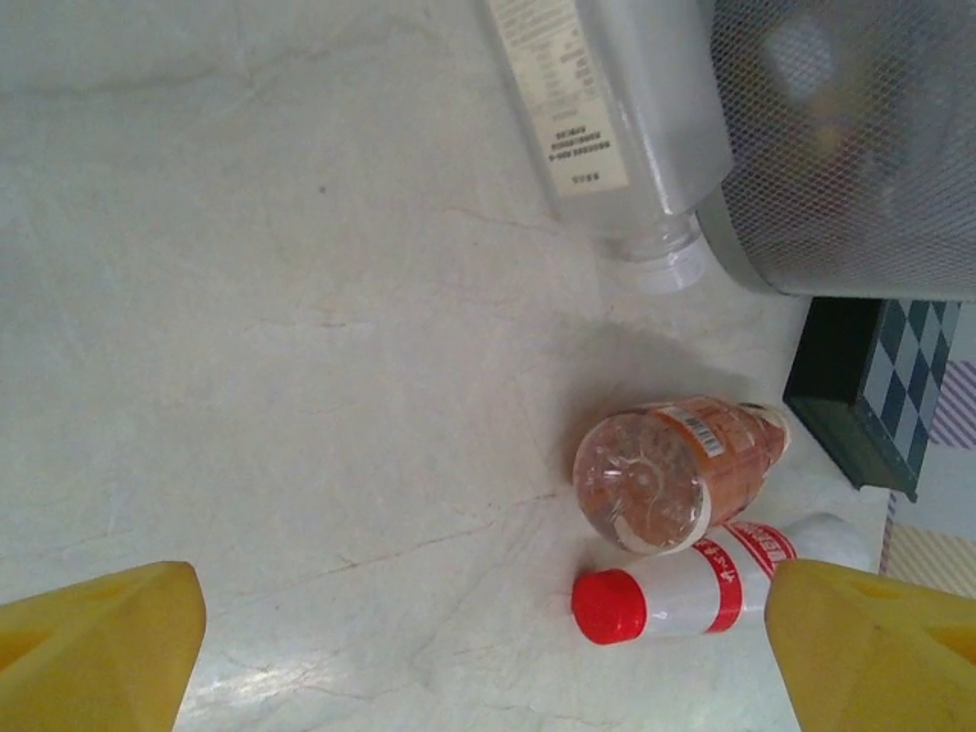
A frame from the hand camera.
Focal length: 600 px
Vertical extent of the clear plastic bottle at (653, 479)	0.065 m.
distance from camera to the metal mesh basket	0.234 m.
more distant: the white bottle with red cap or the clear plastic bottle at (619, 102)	The white bottle with red cap.
